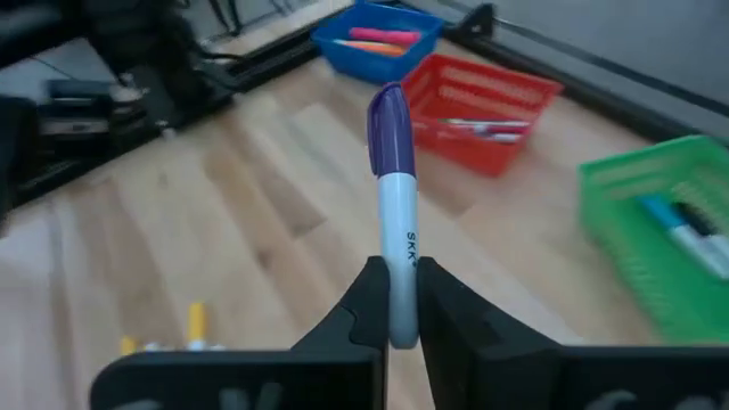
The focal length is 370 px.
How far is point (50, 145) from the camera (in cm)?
23.5
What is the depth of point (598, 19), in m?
2.081
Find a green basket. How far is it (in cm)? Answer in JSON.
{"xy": [677, 170], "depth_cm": 32.2}
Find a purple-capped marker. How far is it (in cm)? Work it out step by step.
Pixel: (388, 120)
Endpoints: (385, 86), (408, 348)
Apparent size = sqrt((408 - 385)^2 + (348 - 86)^2) = 263 px
Real size ≈ 7.9 cm
Depth = focal length * real size / apparent size = 370 * 7.9 / 263 = 11.1 cm
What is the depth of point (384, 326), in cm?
6.8
